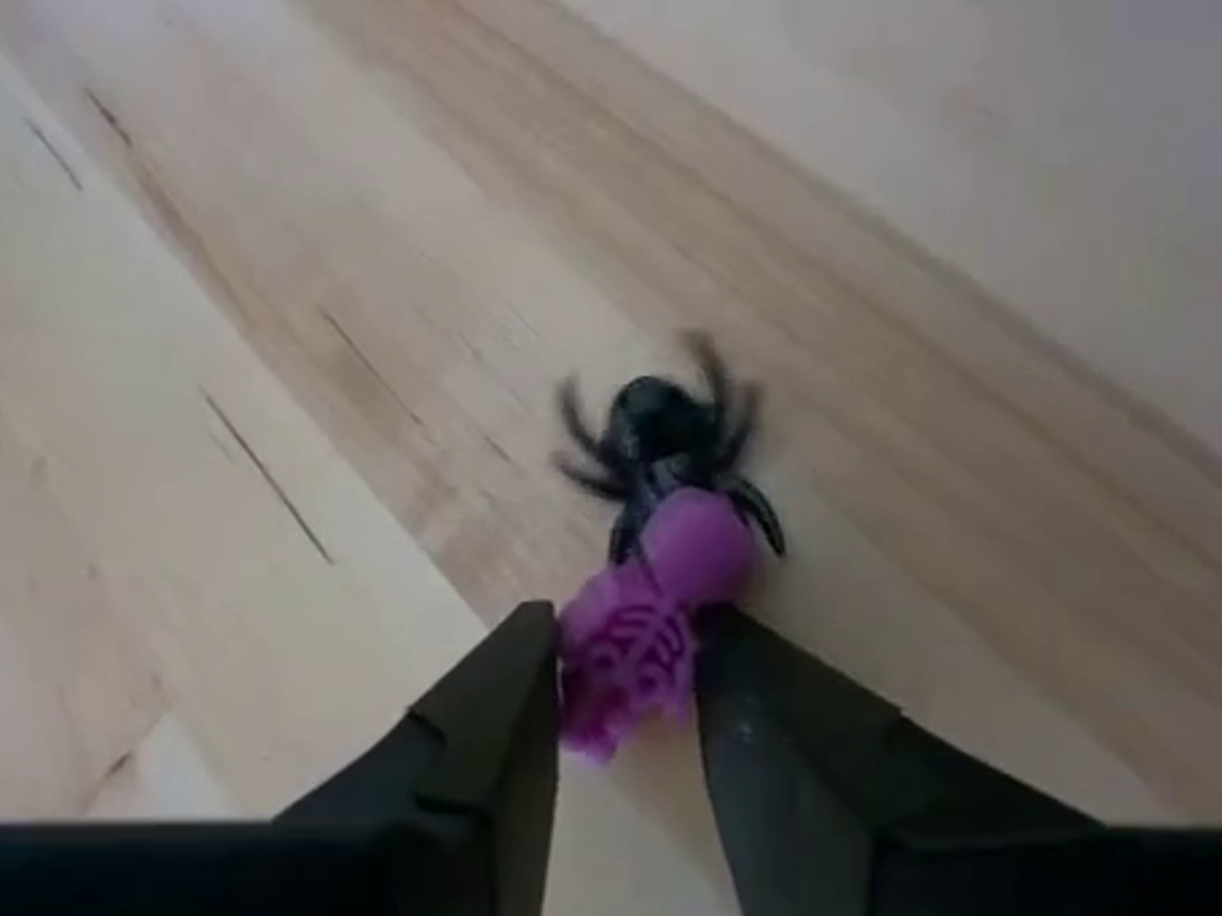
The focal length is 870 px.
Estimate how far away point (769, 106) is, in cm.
12.0
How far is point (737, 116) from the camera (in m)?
0.121
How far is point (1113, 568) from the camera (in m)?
0.098
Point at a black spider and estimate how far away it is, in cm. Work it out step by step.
Pixel: (670, 444)
Edges: (564, 474), (747, 443)
Size in pixels = √((747 − 564)² + (474 − 443)²) = 186 px
Actual size ≈ 2.5 cm
Depth = focal length × actual size ÷ size in pixels = 870 × 2.5 ÷ 186 = 11.7 cm
